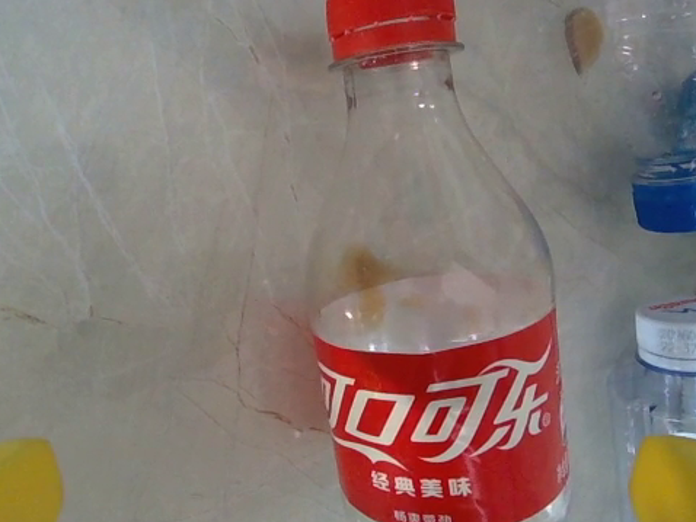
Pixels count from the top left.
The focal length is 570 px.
> To slip past the white cap at pixel [689, 336] without contact, should the gripper travel along the right or left part of the frame?
left
> For a person standing where the camera is and facing the same way, which hand, right or left, is nearer to the white cap at pixel [689, 336]?
right
